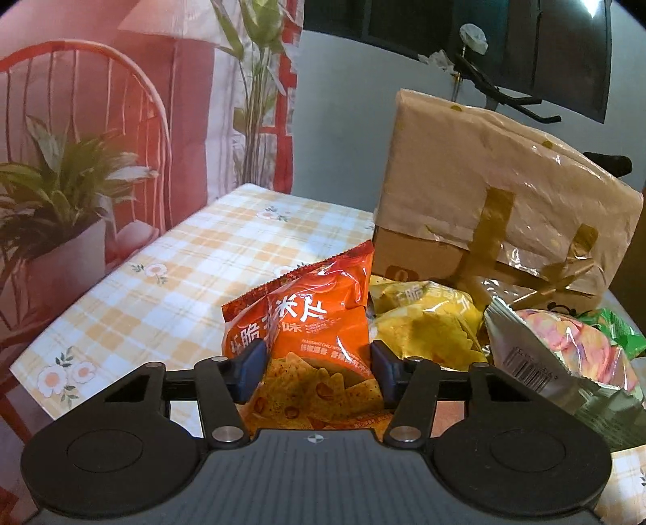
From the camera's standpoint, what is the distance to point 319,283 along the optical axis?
0.172 metres

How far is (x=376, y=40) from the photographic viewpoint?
114.4 cm

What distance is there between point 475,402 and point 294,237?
0.400 m

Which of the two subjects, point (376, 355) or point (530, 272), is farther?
point (530, 272)

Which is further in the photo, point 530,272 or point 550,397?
point 530,272

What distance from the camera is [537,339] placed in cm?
13.4

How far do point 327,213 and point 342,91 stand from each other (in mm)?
885

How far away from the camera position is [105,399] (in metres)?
0.065

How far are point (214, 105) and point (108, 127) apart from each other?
25.3 cm

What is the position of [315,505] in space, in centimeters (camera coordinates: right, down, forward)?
(0.0, 4.0, 4.0)

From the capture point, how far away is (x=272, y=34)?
1.816 feet

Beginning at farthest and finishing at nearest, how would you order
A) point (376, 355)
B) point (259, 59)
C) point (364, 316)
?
point (259, 59), point (364, 316), point (376, 355)

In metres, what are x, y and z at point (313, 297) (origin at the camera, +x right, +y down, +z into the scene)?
(0.000, 0.013, 0.163)

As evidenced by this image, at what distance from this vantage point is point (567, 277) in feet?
0.765

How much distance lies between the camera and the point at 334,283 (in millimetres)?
172

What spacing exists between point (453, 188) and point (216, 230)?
0.341m

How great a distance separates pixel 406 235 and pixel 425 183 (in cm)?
5.6

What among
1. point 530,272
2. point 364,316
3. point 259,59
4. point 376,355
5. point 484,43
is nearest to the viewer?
point 376,355

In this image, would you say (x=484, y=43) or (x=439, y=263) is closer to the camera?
(x=439, y=263)

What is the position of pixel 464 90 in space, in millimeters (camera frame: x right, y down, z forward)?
(886, -1081, 1381)

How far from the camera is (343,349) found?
136 mm

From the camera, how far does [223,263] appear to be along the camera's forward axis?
372 millimetres

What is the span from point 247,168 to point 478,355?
655 mm
